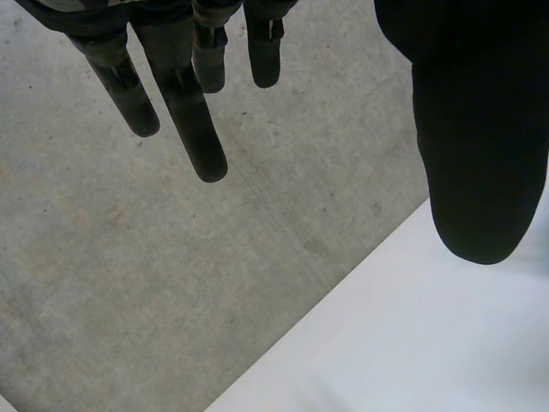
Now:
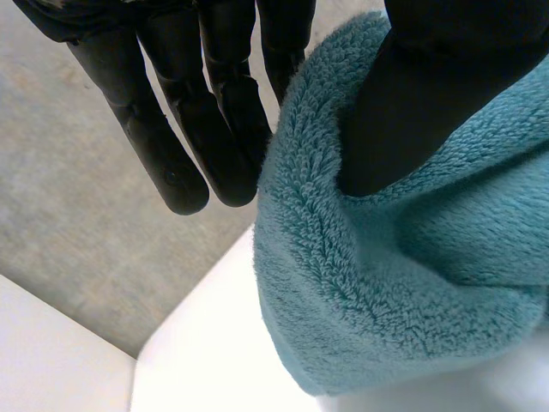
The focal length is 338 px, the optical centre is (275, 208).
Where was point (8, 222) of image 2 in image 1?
[27, 345]
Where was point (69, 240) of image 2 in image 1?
[79, 366]
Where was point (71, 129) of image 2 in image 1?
[107, 262]
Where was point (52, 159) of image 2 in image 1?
[84, 288]
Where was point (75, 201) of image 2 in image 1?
[94, 328]
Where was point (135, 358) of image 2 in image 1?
out of view
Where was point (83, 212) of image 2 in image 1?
[99, 339]
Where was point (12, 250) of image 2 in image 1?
[23, 372]
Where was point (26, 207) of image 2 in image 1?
[48, 331]
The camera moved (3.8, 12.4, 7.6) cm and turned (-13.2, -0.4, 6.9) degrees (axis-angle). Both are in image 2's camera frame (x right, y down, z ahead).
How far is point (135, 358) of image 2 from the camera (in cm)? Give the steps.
Match in image 1: out of view, so can't triangulate
Depth ~ 63.6 cm
